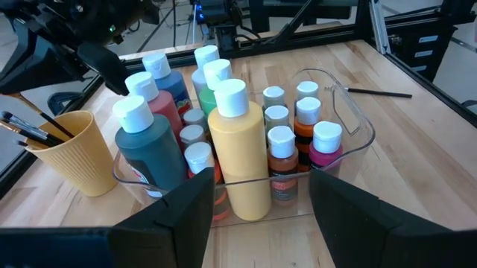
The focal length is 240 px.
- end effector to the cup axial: 17.8 cm.
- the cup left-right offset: Left: 21.4 cm.
